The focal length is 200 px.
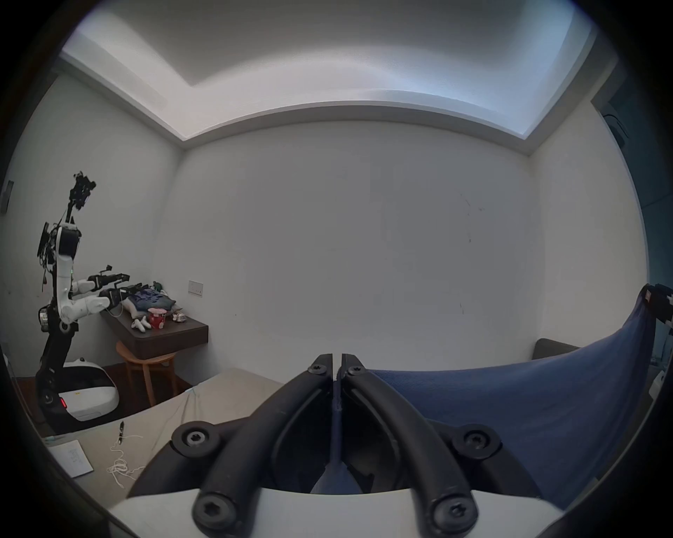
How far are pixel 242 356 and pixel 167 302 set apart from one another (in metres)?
0.68

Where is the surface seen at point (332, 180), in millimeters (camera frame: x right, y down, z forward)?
(-30, -553, 1158)

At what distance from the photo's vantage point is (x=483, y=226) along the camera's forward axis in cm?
95.8

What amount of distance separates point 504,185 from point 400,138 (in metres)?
0.78

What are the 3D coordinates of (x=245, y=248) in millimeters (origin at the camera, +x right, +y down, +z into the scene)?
(-604, -145, 1224)

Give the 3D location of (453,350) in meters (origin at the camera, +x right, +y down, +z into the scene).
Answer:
(0.645, 0.449, 0.932)

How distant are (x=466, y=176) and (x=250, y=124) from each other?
1.66 metres

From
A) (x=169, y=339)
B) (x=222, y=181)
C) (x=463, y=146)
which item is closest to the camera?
(x=169, y=339)

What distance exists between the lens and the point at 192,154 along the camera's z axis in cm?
146.9

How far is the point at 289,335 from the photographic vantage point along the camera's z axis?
111.6cm

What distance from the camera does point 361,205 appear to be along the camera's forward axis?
1109 millimetres

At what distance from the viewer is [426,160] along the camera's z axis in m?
1.06

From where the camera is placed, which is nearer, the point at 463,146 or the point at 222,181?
the point at 463,146

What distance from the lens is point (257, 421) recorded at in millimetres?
51

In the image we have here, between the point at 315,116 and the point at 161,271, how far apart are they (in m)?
1.89

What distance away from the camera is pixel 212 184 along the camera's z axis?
1349 mm

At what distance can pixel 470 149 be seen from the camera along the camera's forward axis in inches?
39.51

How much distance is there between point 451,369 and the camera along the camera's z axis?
92.1cm

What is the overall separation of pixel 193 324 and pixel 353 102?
75.06 inches

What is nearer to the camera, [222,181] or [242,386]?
[242,386]

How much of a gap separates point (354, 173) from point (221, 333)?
1391mm

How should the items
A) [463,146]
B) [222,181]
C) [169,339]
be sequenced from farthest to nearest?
[222,181] → [463,146] → [169,339]
